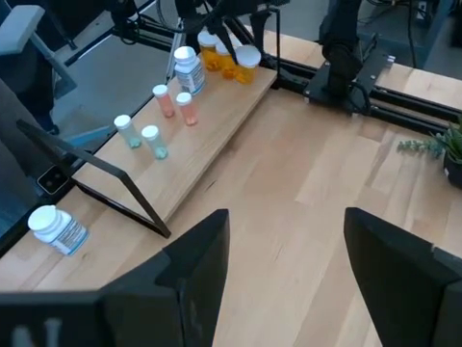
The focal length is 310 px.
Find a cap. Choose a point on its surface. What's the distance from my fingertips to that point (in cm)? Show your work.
Where the fingertips would meet: pixel (292, 223), depth ≈ 10.9 cm
Cap: pixel (246, 52), depth ≈ 57.2 cm
Forward = object depth - fingertip depth = 57.2 - 10.9 = 46.3 cm
Right of the fingertips ≈ -3.9 cm
Down from the fingertips ≈ -23.5 cm
Total distance = sqrt(forward^2 + right^2 + down^2) = sqrt(46.3^2 + (-3.9)^2 + (-23.5)^2) = 52.1 cm
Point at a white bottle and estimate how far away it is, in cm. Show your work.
Pixel: (58, 230)
Edges: (32, 214), (82, 243)
Size in pixels = sqrt((82 - 32)^2 + (243 - 214)^2) = 58 px
True size ≈ 8.7 cm
Depth = focal length * true size / size in pixels = 310 * 8.7 / 58 = 46.5 cm
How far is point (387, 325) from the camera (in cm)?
8.0
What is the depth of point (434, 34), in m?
1.647
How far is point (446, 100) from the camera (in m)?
0.645
